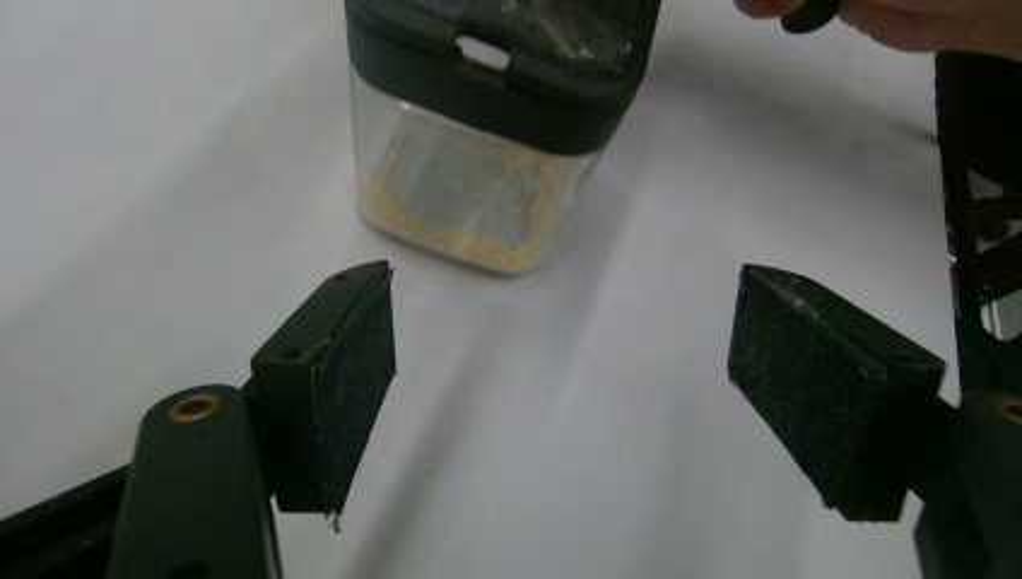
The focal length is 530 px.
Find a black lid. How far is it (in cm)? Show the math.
Location: (550, 102)
Edges: (365, 77), (639, 77)
Apparent size = 639 - 365 = 274 px
Actual size ≈ 6.5 cm
Distance = focal length * actual size / apparent size = 530 * 6.5 / 274 = 12.6 cm
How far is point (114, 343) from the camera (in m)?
0.152
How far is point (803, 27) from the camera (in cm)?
22.9
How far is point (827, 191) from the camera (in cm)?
25.2
